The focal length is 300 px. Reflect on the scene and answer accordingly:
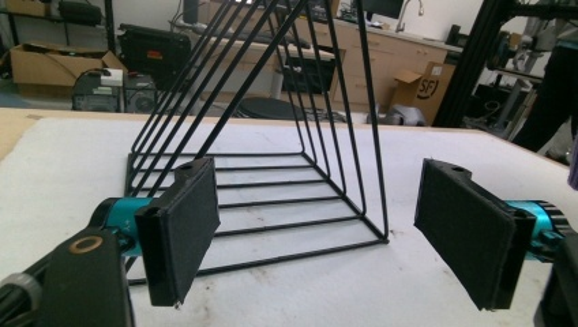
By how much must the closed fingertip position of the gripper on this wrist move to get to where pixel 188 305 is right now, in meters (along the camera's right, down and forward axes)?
(-0.064, 0.070, 0.047)

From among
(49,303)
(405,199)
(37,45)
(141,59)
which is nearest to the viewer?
(49,303)

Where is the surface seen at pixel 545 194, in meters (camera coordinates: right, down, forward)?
(0.351, 0.042, 0.401)

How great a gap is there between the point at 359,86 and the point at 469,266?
3205mm

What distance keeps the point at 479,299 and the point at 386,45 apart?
3.31 meters

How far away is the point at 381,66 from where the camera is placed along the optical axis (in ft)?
10.10

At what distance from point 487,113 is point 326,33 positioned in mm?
2272

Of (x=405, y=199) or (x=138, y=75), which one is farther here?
(x=138, y=75)

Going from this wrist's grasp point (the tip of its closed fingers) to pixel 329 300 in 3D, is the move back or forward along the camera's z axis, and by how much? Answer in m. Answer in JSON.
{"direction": "forward", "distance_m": 0.068}

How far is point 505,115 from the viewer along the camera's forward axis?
317.3cm

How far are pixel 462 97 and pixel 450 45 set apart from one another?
251.4cm

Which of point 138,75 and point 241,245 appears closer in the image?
point 241,245

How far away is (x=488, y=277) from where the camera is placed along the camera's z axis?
7.1 centimetres

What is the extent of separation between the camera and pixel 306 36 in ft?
8.53

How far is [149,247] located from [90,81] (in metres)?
1.65

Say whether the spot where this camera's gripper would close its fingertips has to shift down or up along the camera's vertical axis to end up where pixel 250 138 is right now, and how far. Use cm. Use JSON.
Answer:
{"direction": "up", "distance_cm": 4.0}

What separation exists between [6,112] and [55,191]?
228 millimetres

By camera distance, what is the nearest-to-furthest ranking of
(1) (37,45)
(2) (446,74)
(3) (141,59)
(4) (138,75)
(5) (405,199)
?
(5) (405,199), (4) (138,75), (1) (37,45), (3) (141,59), (2) (446,74)

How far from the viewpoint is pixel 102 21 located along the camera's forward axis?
97.28 inches

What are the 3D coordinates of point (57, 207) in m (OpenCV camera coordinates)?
(-0.164, 0.032, 0.209)

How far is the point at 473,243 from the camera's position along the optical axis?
77 millimetres

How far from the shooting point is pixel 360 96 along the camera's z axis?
3.15 meters

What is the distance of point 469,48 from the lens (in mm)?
1320

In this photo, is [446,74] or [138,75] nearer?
[138,75]

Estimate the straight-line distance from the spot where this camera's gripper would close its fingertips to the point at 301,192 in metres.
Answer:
0.18

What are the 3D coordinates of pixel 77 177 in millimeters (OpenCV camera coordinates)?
(-176, 12, 243)

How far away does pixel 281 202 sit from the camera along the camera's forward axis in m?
0.27
